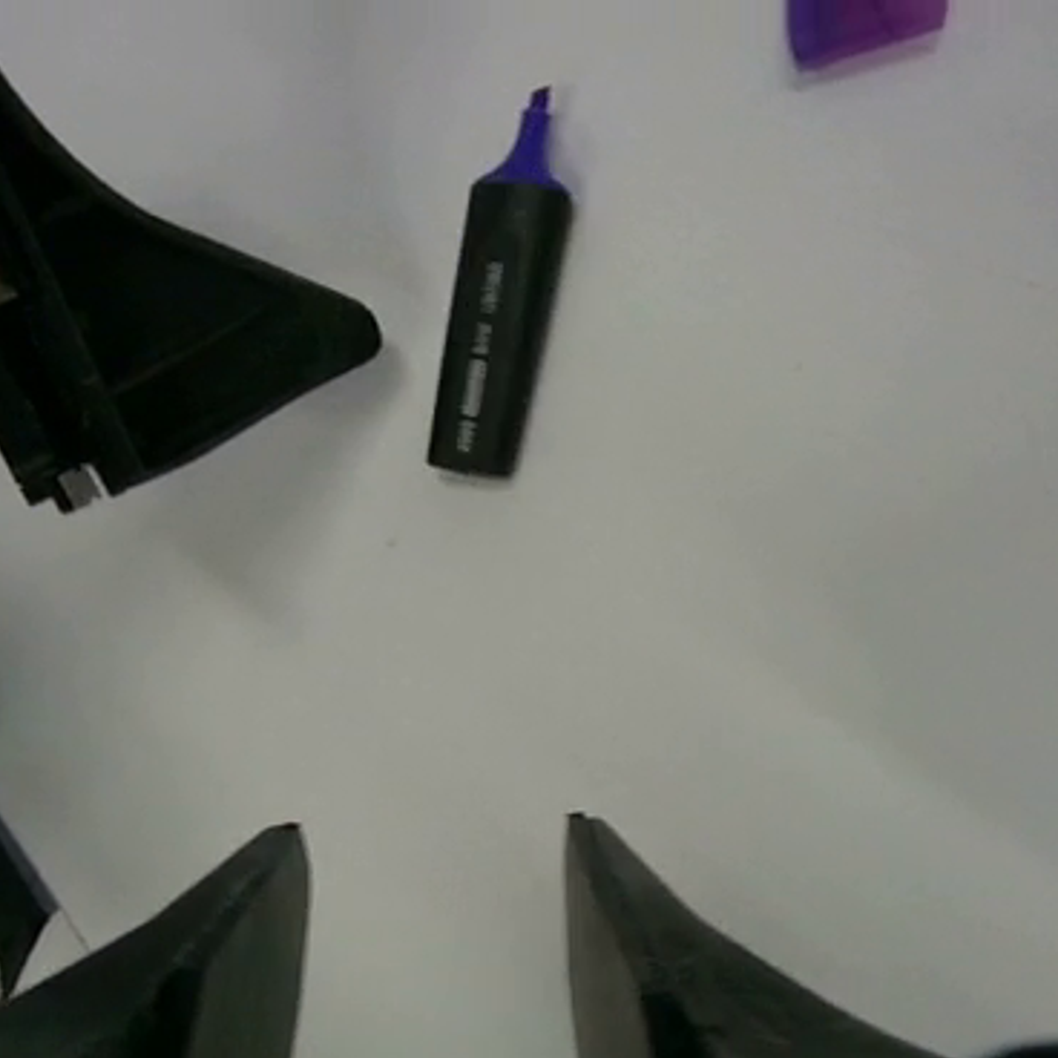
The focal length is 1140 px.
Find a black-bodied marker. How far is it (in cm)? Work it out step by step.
Location: (516, 231)
Edges: (472, 472), (542, 90)
Apparent span = √((542 - 472)² + (472 - 90)²) = 388 px
Real span ≈ 10.2 cm
Depth = focal length × real span / apparent span = 1140 × 10.2 / 388 = 30.0 cm
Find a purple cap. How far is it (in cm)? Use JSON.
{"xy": [843, 41], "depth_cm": 23.7}
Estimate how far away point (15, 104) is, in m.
0.234
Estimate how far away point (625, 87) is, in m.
0.282
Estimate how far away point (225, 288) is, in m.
0.264
